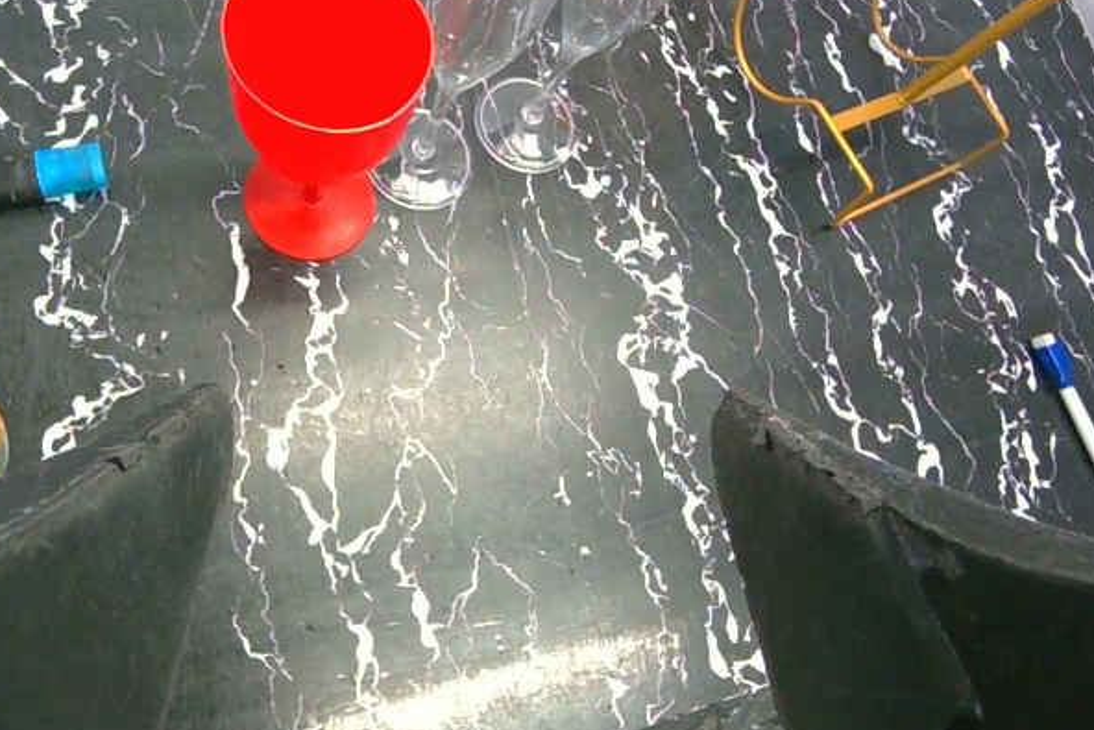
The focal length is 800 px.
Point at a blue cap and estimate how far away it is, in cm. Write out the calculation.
Position in the image: (69, 169)
Endpoints: (38, 176), (103, 163)
Size in the image = √((103 − 38)² + (176 − 163)²) = 66 px
Actual size ≈ 3.3 cm
Distance = focal length × actual size / size in the image = 800 × 3.3 / 66 = 40.0 cm
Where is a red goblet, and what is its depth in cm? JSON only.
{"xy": [326, 26], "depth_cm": 35.5}
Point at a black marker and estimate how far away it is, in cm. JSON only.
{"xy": [15, 180], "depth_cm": 41.1}
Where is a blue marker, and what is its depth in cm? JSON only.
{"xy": [1054, 363], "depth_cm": 57.0}
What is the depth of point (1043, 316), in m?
0.595
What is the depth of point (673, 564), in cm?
46.2
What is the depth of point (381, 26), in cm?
34.8
